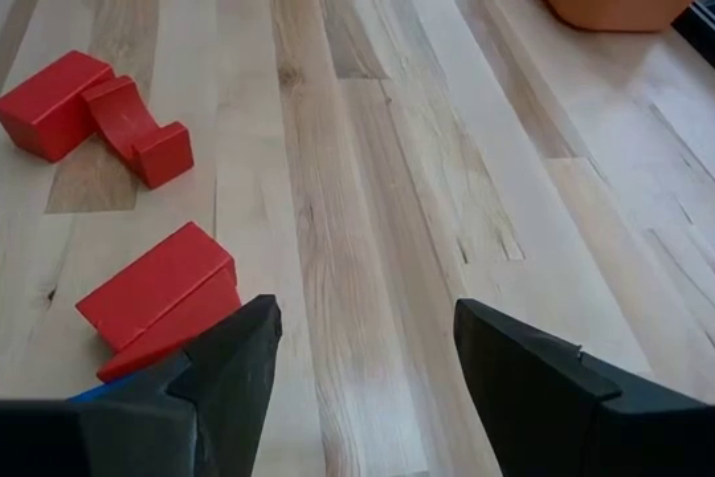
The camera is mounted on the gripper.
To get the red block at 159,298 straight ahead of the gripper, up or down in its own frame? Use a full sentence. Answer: In the gripper's frame, the vertical direction toward the red block at 159,298 is down.
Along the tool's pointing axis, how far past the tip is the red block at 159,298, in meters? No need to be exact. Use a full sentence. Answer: To be level with the red block at 159,298, the gripper must still advance 0.06 m.
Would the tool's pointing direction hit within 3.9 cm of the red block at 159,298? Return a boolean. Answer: false
